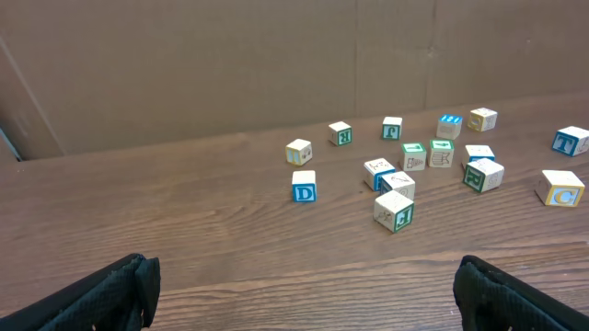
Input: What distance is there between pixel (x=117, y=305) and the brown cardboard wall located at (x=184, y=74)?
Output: I'd say 57.2 cm.
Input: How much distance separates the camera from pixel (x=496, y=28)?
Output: Looks like 55.8 cm.
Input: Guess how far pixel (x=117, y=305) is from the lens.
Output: Somewhere near 7.9 cm.
